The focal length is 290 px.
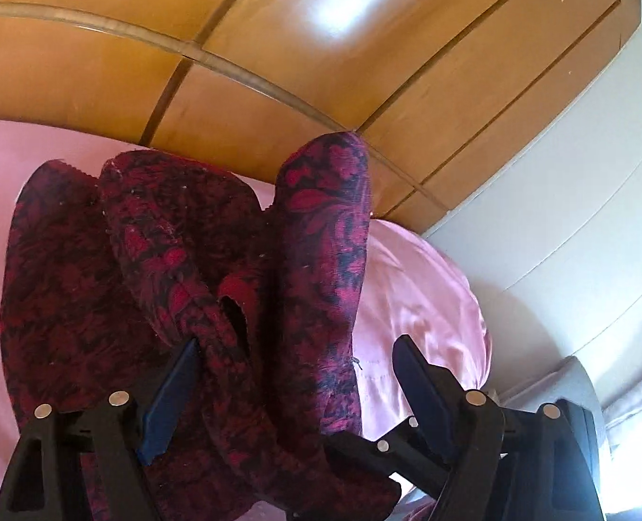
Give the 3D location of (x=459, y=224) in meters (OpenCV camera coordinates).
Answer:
(0.651, -0.170, 1.260)

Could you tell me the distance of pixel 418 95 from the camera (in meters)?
0.548

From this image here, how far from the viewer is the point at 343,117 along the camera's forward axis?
21.08 inches

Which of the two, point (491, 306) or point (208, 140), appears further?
point (491, 306)

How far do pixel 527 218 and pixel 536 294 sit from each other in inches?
15.02

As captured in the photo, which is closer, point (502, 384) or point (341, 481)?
point (341, 481)

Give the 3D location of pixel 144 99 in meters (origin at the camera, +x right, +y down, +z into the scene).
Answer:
(-0.263, -0.249, 0.335)

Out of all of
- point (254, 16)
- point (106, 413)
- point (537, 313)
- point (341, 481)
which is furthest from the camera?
point (537, 313)

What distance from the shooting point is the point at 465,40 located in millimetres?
433

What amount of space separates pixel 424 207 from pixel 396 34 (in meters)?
0.648

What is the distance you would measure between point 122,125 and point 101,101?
0.187ft

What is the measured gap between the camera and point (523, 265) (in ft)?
3.870

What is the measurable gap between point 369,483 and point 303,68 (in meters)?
0.527

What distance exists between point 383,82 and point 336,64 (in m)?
0.116

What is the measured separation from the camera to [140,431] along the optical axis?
0.058 metres

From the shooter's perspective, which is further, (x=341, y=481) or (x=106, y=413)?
(x=341, y=481)

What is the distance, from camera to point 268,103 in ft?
1.477

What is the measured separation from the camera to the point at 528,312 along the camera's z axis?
120.1 centimetres

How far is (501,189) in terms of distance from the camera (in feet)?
3.774

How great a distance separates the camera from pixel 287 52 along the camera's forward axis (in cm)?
37.8

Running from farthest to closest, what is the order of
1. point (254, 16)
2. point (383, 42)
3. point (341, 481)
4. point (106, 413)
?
point (383, 42) → point (254, 16) → point (341, 481) → point (106, 413)

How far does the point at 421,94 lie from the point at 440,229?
82.4 cm

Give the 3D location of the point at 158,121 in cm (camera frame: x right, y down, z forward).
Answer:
(-25.3, -22.4, 37.3)
